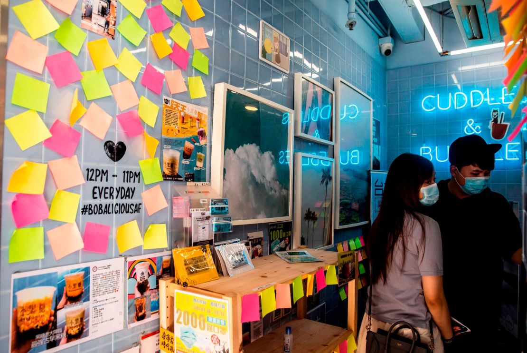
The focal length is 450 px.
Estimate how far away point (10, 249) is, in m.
0.998
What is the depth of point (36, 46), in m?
1.049
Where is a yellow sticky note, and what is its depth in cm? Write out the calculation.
Pixel: (27, 129)
Opposite edges: (5, 120), (50, 137)
Span in pixels = √((50 − 5)² + (137 − 120)²) = 48 px
True span ≈ 11.0 cm
Distance = focal length × true span ÷ span in pixels = 450 × 11.0 ÷ 48 = 103.1 cm
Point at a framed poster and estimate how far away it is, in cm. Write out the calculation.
Pixel: (352, 154)
Opposite edges: (350, 83), (352, 226)
Span in pixels = √((352 − 350)² + (226 − 83)²) = 143 px
True span ≈ 83.8 cm
Distance = focal length × true span ÷ span in pixels = 450 × 83.8 ÷ 143 = 263.7 cm
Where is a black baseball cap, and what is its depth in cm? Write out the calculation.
Pixel: (473, 152)
Opposite edges: (448, 151), (498, 151)
Span in pixels = 498 − 448 = 50 px
True span ≈ 19.9 cm
Distance = focal length × true span ÷ span in pixels = 450 × 19.9 ÷ 50 = 179.1 cm
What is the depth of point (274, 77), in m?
1.874
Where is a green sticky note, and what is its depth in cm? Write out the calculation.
Pixel: (30, 93)
Opposite edges: (14, 82), (47, 104)
Span in pixels = √((47 − 14)² + (104 − 82)²) = 40 px
True span ≈ 9.1 cm
Distance = focal length × true span ÷ span in pixels = 450 × 9.1 ÷ 40 = 102.4 cm
